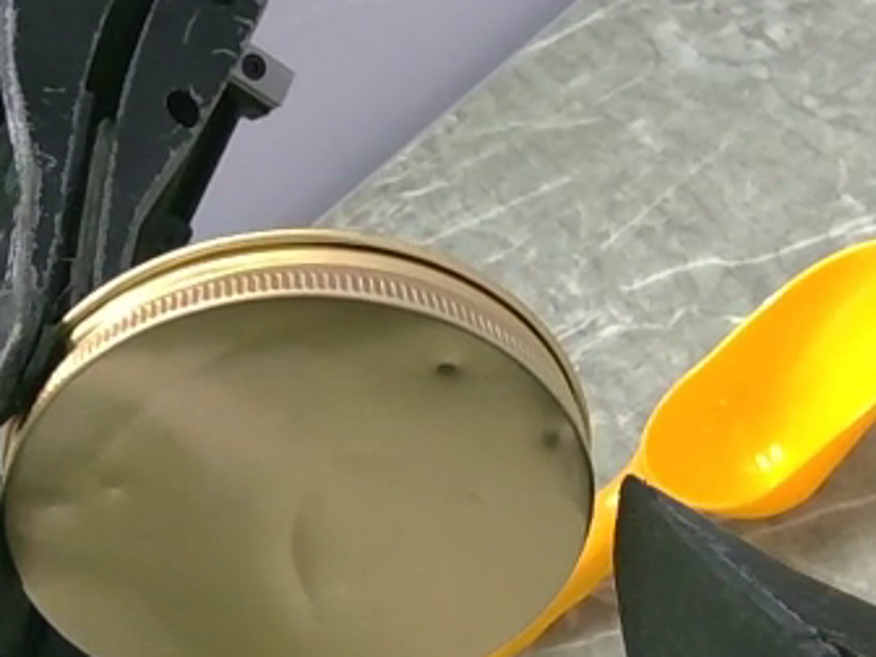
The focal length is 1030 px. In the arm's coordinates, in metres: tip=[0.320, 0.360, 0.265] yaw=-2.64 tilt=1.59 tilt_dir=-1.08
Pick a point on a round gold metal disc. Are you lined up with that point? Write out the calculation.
Round gold metal disc: pixel (303, 486)
Where the gripper would land if lowered vertically: (311, 504)
Gap right in the picture ~ 0.010 m
Gap up in the picture ~ -0.008 m
Picture right, in the arm's axes = (cos(yaw), sin(yaw)) = (cos(-2.64), sin(-2.64)) = (-0.877, -0.481)
Picture up, in the arm's axes = (-sin(yaw), cos(yaw)) = (0.481, -0.877)
Move = gap right * picture right + gap up * picture up = 0.010 * (-0.877, -0.481) + (-0.008) * (0.481, -0.877) = (-0.013, 0.002) m
Goal = tip + move = (0.320, 0.360) + (-0.013, 0.002) = (0.307, 0.362) m
Length of the move = sqrt((-0.013)**2 + 0.002**2) = 0.013 m
Lined up (within 0.02 m)? 0.013 < 0.02, so yes
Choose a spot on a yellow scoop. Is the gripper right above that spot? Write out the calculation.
Yellow scoop: pixel (754, 428)
Where the gripper would land if lowered vertically: (311, 504)
Gap right in the picture ~ 0.014 m
Gap up in the picture ~ 0.145 m
Picture right, in the arm's axes = (cos(yaw), sin(yaw)) = (cos(-2.64), sin(-2.64)) = (-0.877, -0.481)
Picture up, in the arm's axes = (-sin(yaw), cos(yaw)) = (0.481, -0.877)
Move = gap right * picture right + gap up * picture up = 0.014 * (-0.877, -0.481) + 0.145 * (0.481, -0.877) = (0.057, -0.134) m
Goal = tip + move = (0.320, 0.360) + (0.057, -0.134) = (0.377, 0.226) m
Length of the move = sqrt(0.057**2 + (-0.134)**2) = 0.146 m
Lined up (within 0.02 m)? 0.146 >= 0.02, so no
